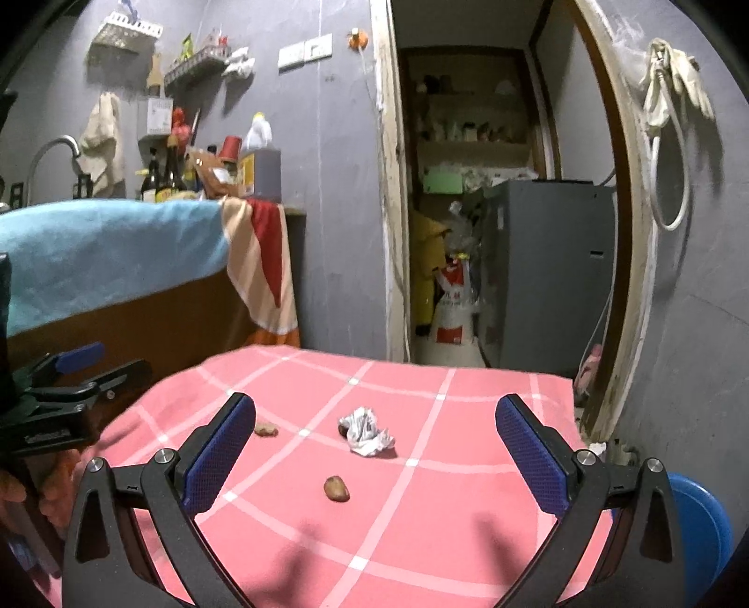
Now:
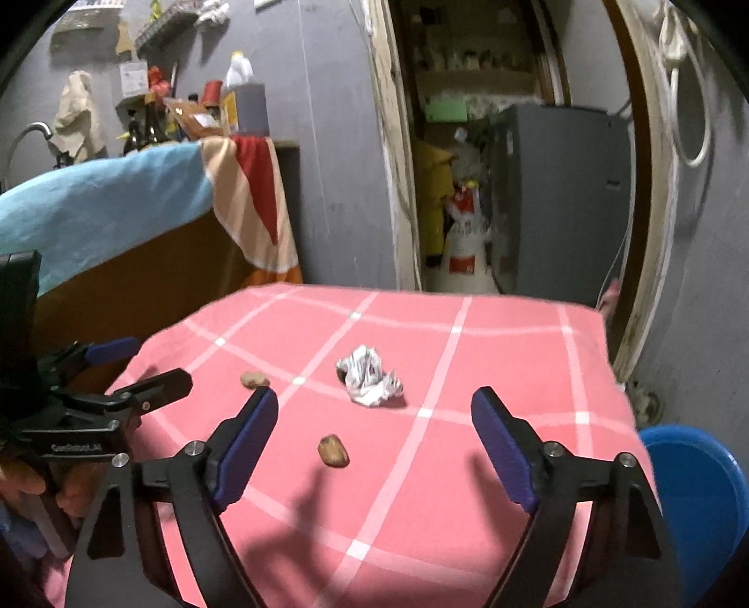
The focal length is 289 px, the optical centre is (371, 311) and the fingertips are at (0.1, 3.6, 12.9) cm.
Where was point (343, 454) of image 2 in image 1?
[345, 491]
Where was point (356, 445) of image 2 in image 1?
[355, 485]
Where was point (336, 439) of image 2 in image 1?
[339, 479]
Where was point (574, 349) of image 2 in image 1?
[541, 413]
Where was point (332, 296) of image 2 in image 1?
[333, 363]
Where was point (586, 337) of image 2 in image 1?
[555, 402]
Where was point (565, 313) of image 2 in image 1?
[536, 382]
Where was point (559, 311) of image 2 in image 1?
[531, 380]
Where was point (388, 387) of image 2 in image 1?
[383, 441]
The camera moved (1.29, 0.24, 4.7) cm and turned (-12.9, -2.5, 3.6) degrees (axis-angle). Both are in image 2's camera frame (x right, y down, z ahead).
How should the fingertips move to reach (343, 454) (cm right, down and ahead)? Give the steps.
In image 1: (345, 491)
Lens distortion: too large to triangulate
Depth by eye ≈ 15.4 cm
Right of the camera ≈ -1.6 cm
Down from the camera ≈ 8.4 cm
Offset = (right, down, depth) − fingertips = (-1.6, 8.4, 15.4) − (0.1, 3.6, 12.9) = (-1.7, 4.8, 2.5) cm
Would closing now pinch that exact spot? no
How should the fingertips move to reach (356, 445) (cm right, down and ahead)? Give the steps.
In image 1: (355, 485)
Lens distortion: too large to triangulate
Depth by eye ≈ 16.7 cm
Right of the camera ≈ -1.0 cm
Down from the camera ≈ 8.4 cm
Offset = (right, down, depth) − fingertips = (-1.0, 8.4, 16.7) − (0.1, 3.6, 12.9) = (-1.1, 4.8, 3.8) cm
Would closing now pinch that exact spot? no
